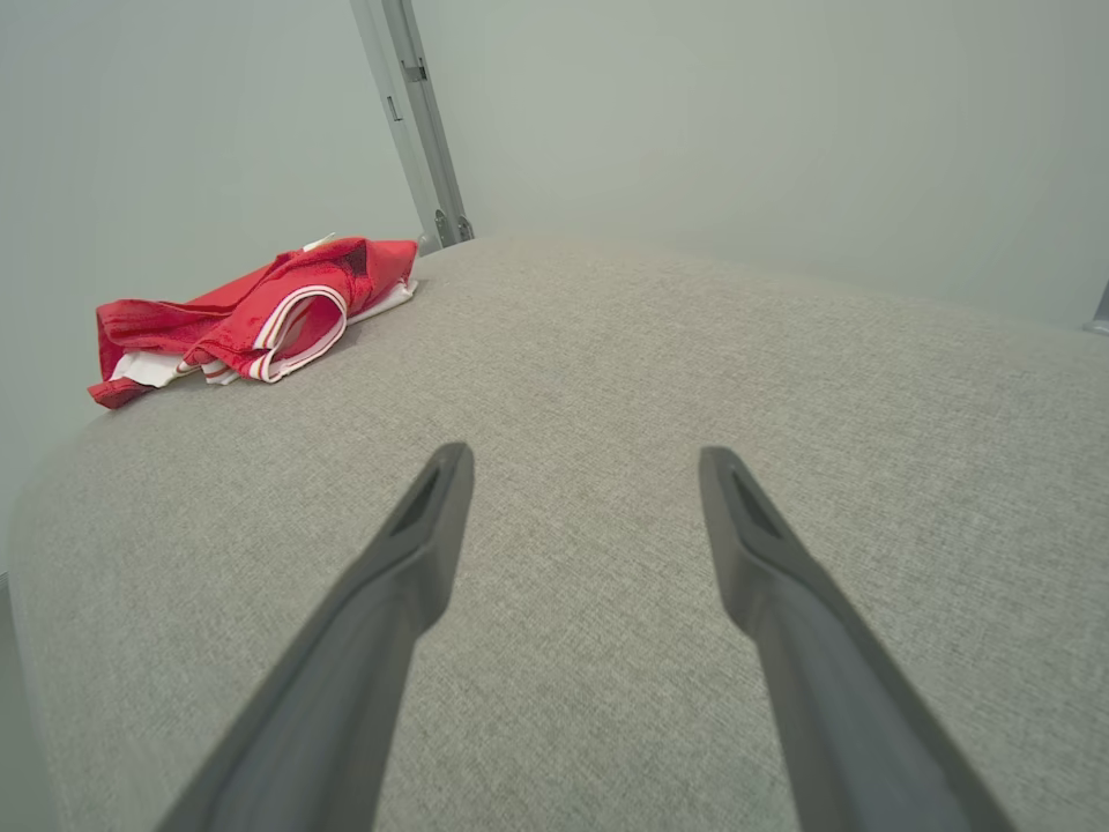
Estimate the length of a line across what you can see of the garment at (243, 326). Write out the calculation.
Physical span ≈ 27.2 cm
Edge pixels: (100, 370), (413, 276)
Span in the image = sqrt((413 - 100)^2 + (370 - 276)^2) = 327 px
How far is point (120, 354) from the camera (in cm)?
46.1
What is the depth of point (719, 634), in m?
0.184
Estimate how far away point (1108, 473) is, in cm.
20.7
